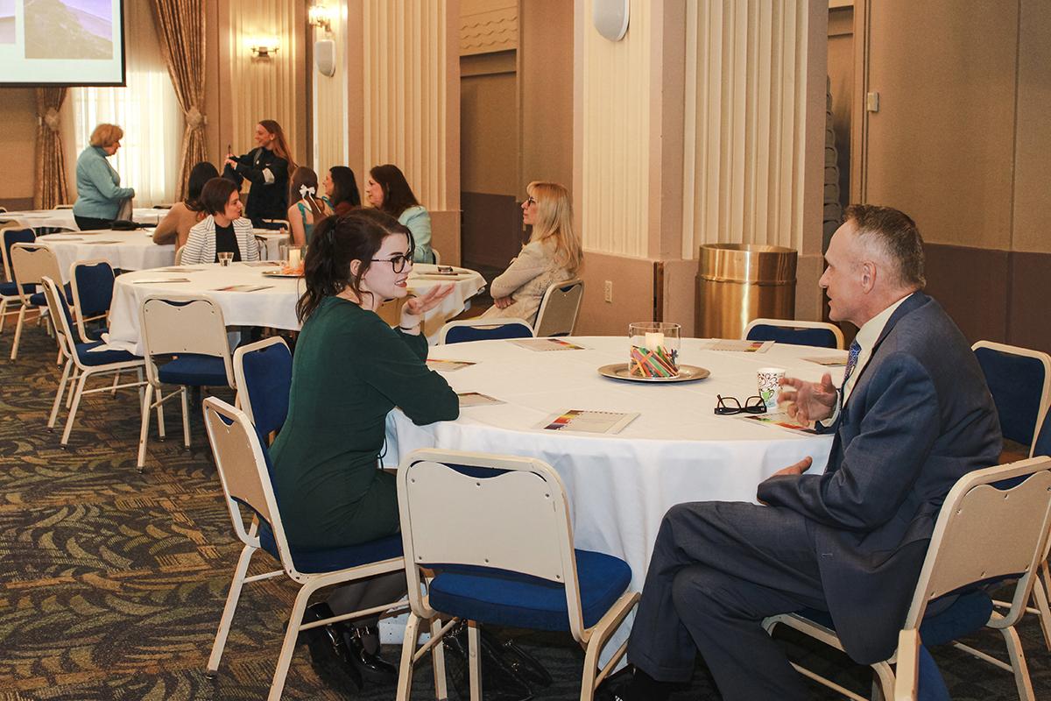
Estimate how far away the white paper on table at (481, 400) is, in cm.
257.8
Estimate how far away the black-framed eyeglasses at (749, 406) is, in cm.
245.9
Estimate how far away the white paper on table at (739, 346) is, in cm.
340.4
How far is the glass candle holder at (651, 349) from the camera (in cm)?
281.6
